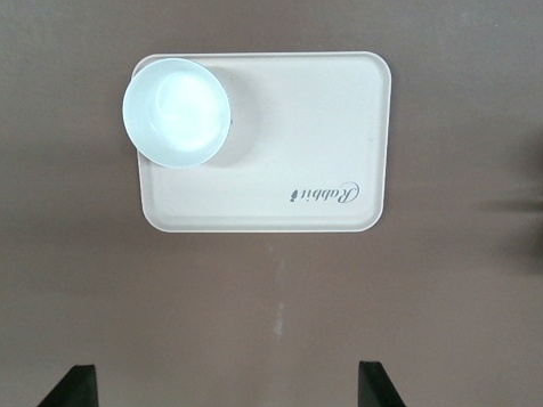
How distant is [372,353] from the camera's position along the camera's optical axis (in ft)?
2.079

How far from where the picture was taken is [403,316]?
0.617 metres

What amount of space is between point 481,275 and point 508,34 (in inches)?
11.95

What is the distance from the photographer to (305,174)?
1.840 ft

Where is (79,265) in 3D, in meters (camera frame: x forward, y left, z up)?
(0.597, 0.264, -0.085)

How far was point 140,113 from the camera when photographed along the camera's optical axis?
1.646 feet

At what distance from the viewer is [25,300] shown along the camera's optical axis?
61.3 cm

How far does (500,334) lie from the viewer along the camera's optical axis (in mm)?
624

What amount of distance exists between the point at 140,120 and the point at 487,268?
0.484 metres

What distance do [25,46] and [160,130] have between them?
0.192 m

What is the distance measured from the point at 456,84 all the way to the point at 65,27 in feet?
1.541

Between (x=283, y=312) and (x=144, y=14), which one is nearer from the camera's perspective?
(x=144, y=14)

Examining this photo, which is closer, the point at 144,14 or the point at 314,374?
the point at 144,14

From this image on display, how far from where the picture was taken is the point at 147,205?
57.3cm

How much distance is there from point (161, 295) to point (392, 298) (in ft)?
1.047

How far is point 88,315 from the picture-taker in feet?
2.030

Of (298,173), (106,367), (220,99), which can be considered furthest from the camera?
(106,367)

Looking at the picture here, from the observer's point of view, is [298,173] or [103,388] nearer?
[298,173]

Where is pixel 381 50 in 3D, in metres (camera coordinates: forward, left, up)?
(0.521, -0.129, 0.179)

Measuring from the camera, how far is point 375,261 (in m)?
0.595

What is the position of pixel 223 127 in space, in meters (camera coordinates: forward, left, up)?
(0.506, 0.056, 0.087)

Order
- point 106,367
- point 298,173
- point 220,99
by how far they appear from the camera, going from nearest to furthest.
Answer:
point 220,99 < point 298,173 < point 106,367

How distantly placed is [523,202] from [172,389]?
0.552 metres
